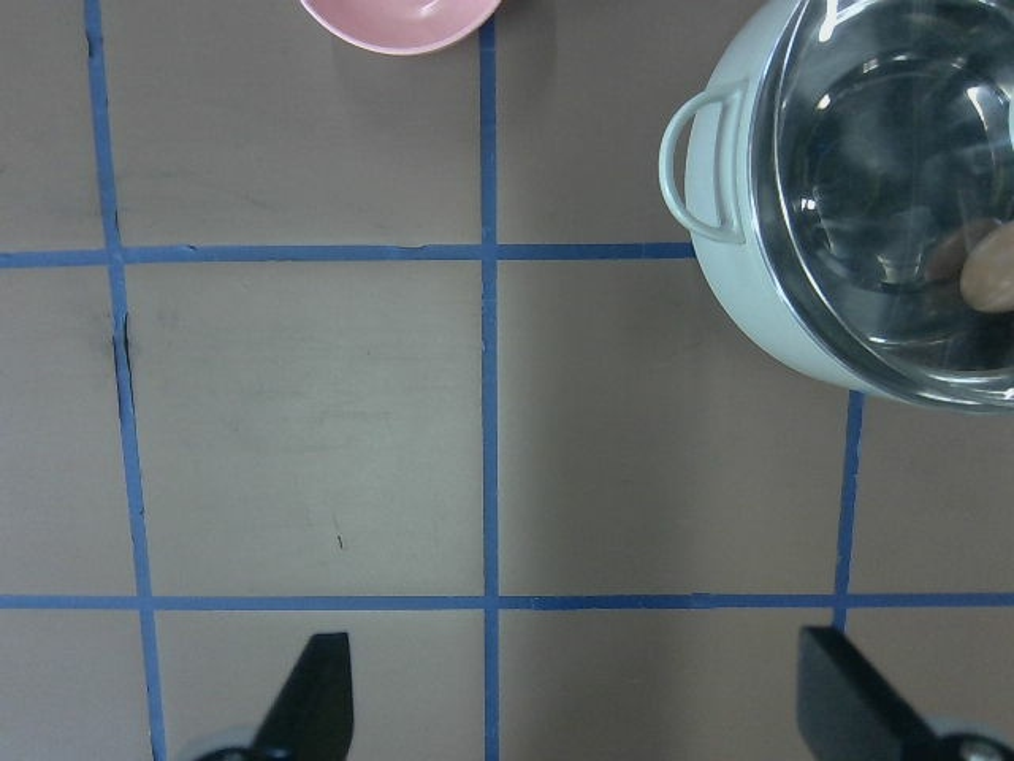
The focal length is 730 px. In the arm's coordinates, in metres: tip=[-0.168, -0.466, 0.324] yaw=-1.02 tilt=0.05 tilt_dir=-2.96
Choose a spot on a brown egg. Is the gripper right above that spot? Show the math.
Brown egg: pixel (987, 276)
Spot straight below the gripper: (539, 395)
Error right in the image ≈ 0.242 m
Error up in the image ≈ 0.074 m
Image right, in the arm's axes = (cos(yaw), sin(yaw)) = (cos(-1.02), sin(-1.02)) = (0.523, -0.852)
Image up, in the arm's axes = (-sin(yaw), cos(yaw)) = (0.852, 0.523)
Move = error right · image right + error up · image up = 0.242 · (0.523, -0.852) + 0.074 · (0.852, 0.523) = (0.190, -0.167) m
Goal = tip + move = (-0.168, -0.466) + (0.190, -0.167) = (0.022, -0.633) m
Distance to move = √(0.190² + (-0.167)²) = 0.253 m
Lined up (within 0.02 m)? 0.253 ≥ 0.02, so no
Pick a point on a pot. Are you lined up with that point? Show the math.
Pot: pixel (850, 149)
Spot straight below the gripper: (539, 395)
Error right in the image ≈ 0.175 m
Error up in the image ≈ 0.146 m
Image right, in the arm's axes = (cos(yaw), sin(yaw)) = (cos(-1.02), sin(-1.02)) = (0.523, -0.852)
Image up, in the arm's axes = (-sin(yaw), cos(yaw)) = (0.852, 0.523)
Move = error right · image right + error up · image up = 0.175 · (0.523, -0.852) + 0.146 · (0.852, 0.523) = (0.216, -0.073) m
Goal = tip + move = (-0.168, -0.466) + (0.216, -0.073) = (0.048, -0.539) m
Distance to move = √(0.216² + (-0.073)²) = 0.228 m
Lined up (within 0.02 m)? 0.228 ≥ 0.02, so no
